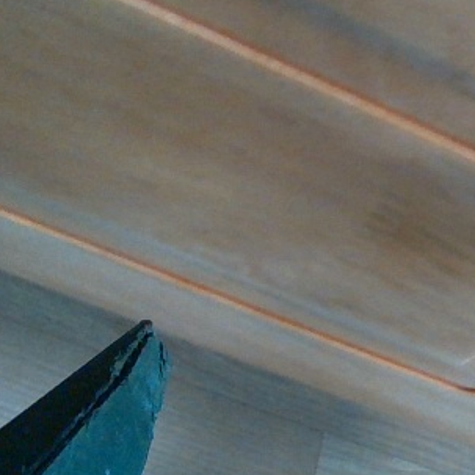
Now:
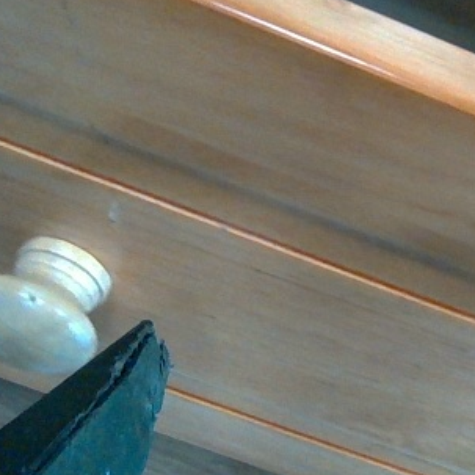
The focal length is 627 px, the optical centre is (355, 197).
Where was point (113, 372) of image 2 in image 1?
on the gripper
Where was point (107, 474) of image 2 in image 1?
on the gripper
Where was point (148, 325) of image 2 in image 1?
on the gripper
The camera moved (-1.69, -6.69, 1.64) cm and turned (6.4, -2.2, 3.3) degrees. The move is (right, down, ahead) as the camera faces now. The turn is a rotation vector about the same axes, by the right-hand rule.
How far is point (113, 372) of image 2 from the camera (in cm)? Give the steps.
Same point in image 1: it moves with the camera, so can't triangulate
Depth ≈ 8.4 cm
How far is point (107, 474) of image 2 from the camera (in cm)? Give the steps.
Same point in image 1: it moves with the camera, so can't triangulate
Depth ≈ 8.2 cm
